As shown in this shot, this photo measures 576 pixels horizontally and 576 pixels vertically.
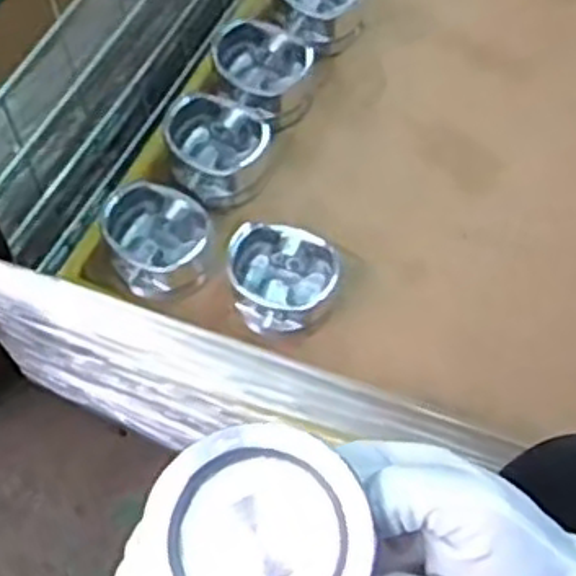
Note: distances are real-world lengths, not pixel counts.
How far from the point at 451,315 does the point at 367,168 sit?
13.3 centimetres

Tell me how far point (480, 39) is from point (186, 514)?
1.881ft

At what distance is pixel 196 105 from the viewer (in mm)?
715

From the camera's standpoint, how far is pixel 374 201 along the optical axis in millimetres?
718

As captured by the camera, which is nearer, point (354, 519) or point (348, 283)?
point (354, 519)

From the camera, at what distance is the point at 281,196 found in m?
0.728

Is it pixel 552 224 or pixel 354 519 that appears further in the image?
pixel 552 224

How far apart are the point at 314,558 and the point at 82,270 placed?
440 mm

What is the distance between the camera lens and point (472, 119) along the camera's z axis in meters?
0.745

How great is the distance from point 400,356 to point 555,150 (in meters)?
0.209

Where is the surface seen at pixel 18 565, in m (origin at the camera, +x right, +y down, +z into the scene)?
(-0.248, 0.256, 0.875)

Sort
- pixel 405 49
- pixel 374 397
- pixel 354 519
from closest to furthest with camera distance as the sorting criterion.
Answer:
1. pixel 354 519
2. pixel 374 397
3. pixel 405 49

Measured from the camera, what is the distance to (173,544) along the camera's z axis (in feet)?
1.028

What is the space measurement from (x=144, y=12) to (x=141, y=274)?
0.186 metres

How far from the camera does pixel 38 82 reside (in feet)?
1.980

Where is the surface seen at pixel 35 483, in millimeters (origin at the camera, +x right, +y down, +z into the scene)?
(-240, 186, 903)

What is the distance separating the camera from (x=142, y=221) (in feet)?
2.269

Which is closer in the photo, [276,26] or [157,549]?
[157,549]

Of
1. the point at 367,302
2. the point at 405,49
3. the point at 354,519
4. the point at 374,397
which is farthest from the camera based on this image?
the point at 405,49

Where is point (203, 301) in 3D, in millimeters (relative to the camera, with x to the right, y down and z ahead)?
(-61, 10, 690)

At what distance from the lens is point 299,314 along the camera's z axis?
65.2 centimetres

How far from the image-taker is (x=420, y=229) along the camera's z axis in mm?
707

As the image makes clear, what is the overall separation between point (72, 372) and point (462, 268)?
0.291 metres
